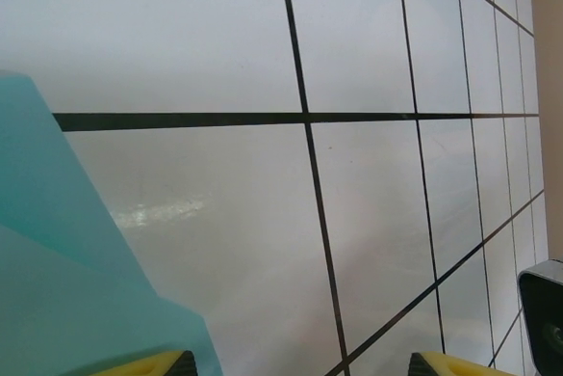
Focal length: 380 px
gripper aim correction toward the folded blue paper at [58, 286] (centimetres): 5.2 left, 2.6 up
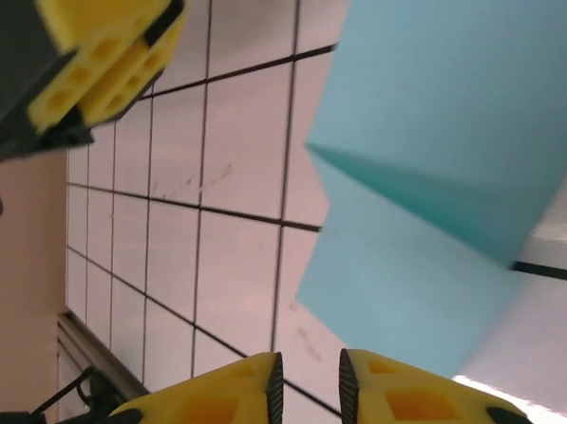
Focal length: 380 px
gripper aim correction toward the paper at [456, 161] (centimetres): 6.2 right, 2.8 up
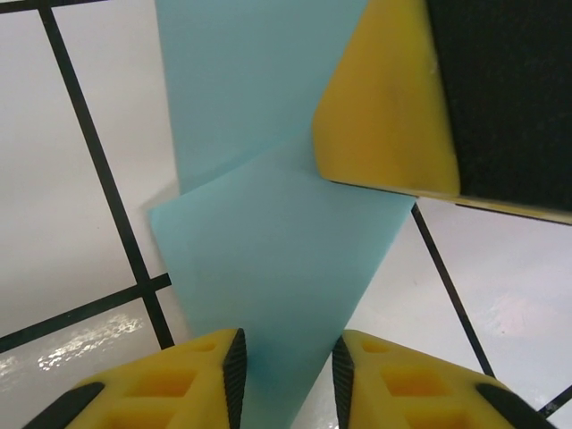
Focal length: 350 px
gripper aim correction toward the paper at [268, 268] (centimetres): 0.7 left, 0.7 up
